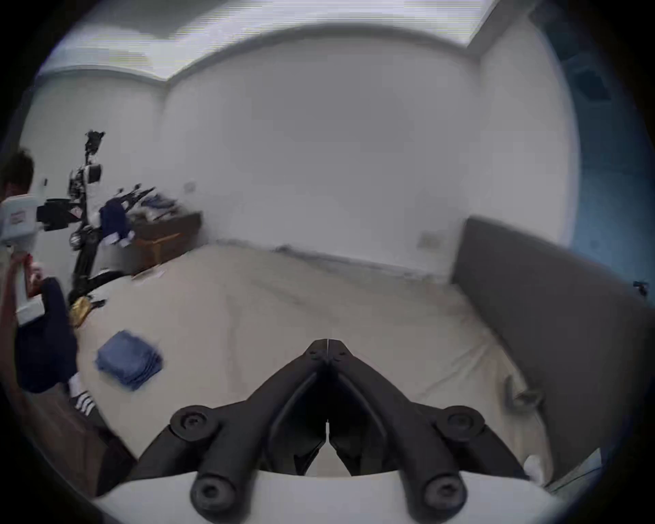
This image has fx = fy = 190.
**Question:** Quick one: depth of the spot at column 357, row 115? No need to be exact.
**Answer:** 1121 millimetres

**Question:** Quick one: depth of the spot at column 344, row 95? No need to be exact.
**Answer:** 1079 millimetres

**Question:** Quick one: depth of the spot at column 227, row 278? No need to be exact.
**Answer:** 1004 millimetres

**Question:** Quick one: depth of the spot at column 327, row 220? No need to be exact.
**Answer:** 1404 millimetres

